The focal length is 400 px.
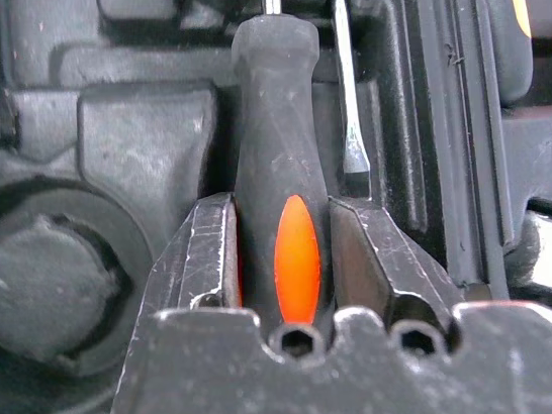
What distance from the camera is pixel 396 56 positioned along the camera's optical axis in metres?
0.113

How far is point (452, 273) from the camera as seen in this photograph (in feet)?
0.345

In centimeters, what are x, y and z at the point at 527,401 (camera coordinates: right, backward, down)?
(2.8, -4.6, 2.1)

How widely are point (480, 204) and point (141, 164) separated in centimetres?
8.8

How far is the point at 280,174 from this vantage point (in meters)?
0.091

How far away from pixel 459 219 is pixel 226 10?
83 millimetres

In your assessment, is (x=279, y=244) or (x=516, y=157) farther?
(x=516, y=157)

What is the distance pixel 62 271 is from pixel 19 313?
1.3 centimetres

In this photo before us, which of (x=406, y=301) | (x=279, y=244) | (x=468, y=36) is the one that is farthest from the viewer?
(x=468, y=36)

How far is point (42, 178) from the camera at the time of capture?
0.312 ft

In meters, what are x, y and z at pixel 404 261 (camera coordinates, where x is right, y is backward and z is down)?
(0.022, -0.071, 0.009)

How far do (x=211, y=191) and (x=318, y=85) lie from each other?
0.043 metres

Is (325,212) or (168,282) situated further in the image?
(325,212)

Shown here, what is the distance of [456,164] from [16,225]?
0.367 ft

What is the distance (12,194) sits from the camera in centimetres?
9.3

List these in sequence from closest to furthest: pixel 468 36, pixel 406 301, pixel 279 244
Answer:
1. pixel 406 301
2. pixel 279 244
3. pixel 468 36

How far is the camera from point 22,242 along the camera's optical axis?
0.303 feet

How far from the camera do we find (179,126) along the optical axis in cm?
9.7

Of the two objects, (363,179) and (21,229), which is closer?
(21,229)

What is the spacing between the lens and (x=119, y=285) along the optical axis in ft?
0.309

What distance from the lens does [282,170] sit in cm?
9.1

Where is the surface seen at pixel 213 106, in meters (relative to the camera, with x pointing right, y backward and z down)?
(-0.016, -0.100, -0.025)

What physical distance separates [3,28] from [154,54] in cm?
4.0
